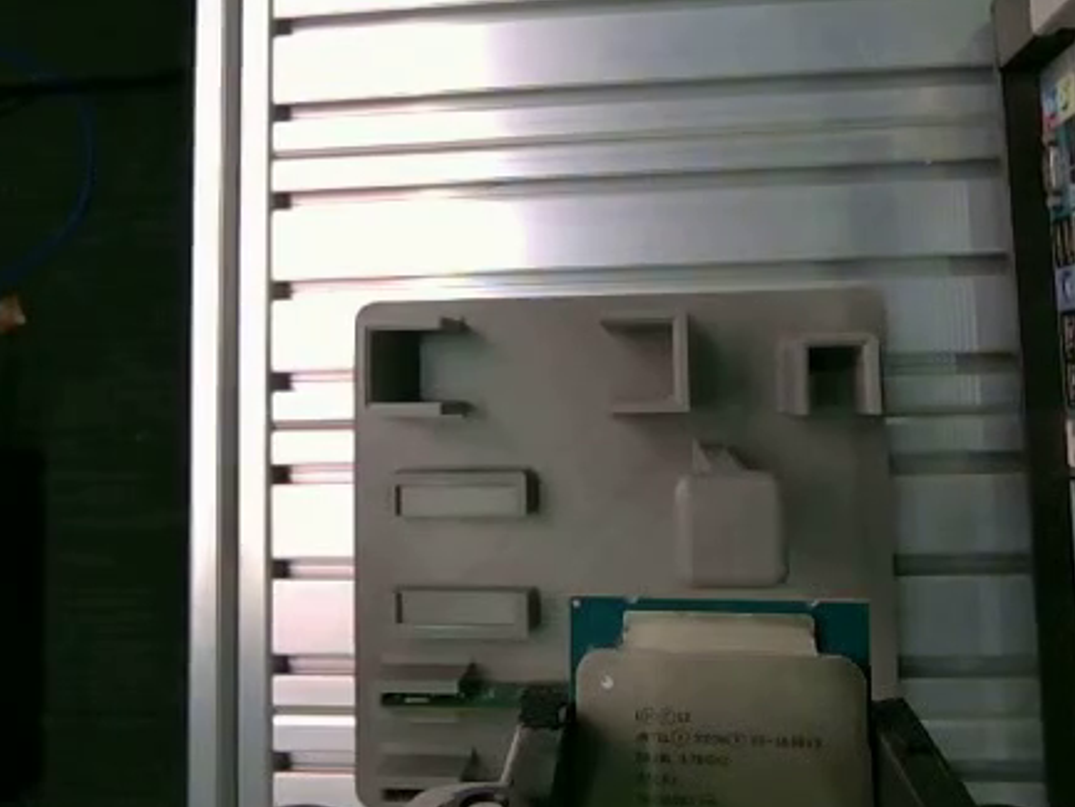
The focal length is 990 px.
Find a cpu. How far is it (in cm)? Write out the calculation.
Location: (723, 743)
Edge pixels: (574, 734), (870, 734)
Span in the image = 870 - 574 = 296 px
Real span ≈ 4.4 cm
Distance from the camera = focal length × real span / span in the image = 990 × 4.4 / 296 = 14.7 cm
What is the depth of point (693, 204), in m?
0.409
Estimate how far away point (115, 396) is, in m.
1.386
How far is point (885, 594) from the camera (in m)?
0.388
